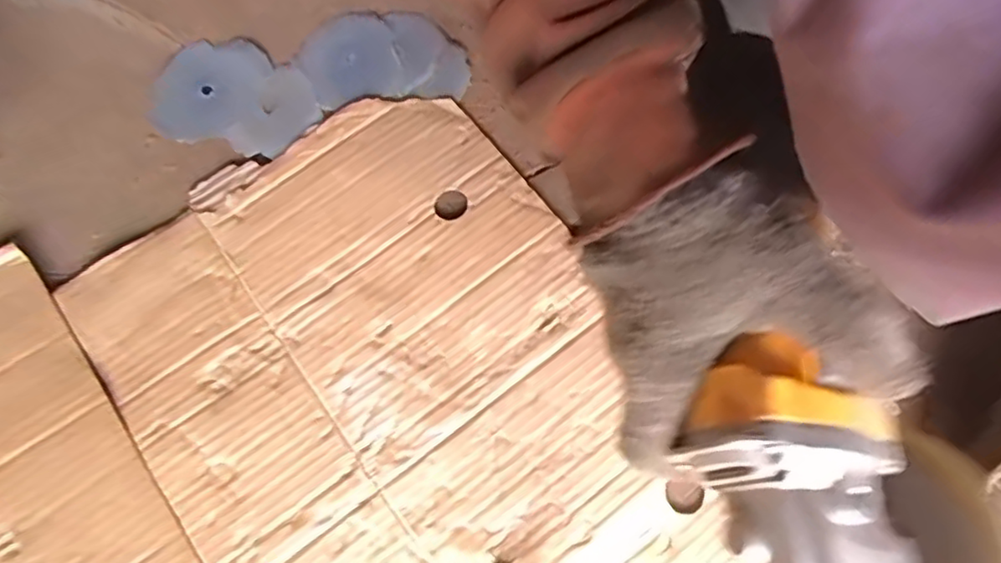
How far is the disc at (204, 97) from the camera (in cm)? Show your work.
Edges: (160, 74), (271, 74)
Actual size ≈ 9.3 cm
Size in pixels = 271 - 160 = 111 px
Focal length ≈ 640 px
Depth = focal length · actual size / size in pixels = 640 · 9.3 / 111 = 53.6 cm
